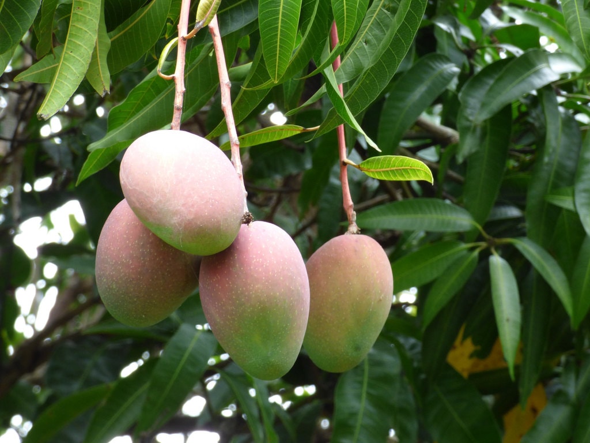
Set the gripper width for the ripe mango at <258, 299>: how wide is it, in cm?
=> 6.7 centimeters
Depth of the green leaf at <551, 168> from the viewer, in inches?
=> 42.5 inches
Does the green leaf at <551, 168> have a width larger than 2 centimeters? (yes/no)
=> Yes
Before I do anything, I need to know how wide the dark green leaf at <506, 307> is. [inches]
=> 1.0 inches
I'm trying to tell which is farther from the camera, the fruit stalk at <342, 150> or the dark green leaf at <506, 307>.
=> The dark green leaf
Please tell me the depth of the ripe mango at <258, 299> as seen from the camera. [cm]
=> 64.0 centimeters
